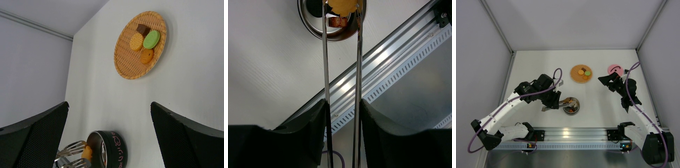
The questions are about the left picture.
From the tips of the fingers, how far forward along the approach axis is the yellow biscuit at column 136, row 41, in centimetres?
About 24.2 centimeters along the axis.
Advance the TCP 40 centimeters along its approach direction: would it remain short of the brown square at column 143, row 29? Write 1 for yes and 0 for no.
0
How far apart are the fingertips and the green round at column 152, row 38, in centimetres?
Distance is 22.6 centimeters.
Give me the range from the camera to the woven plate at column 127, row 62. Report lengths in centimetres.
I'd estimate 38.8 centimeters.
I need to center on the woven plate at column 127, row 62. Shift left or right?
Right.
